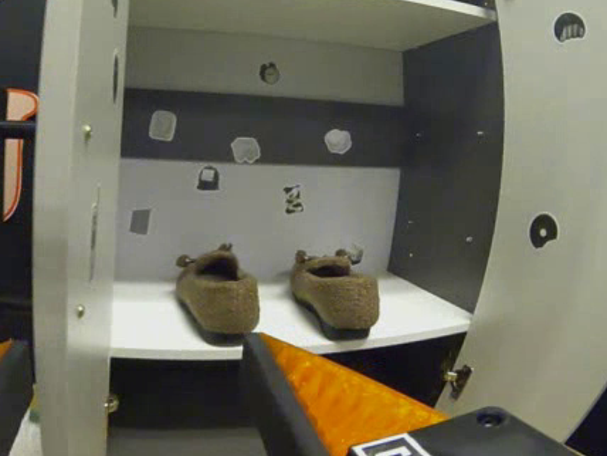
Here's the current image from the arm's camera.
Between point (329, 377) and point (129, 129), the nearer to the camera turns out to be point (329, 377).
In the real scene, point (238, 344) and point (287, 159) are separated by 15 inches, point to point.
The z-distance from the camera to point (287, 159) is 30 inches.
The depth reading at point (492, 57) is 22 inches.
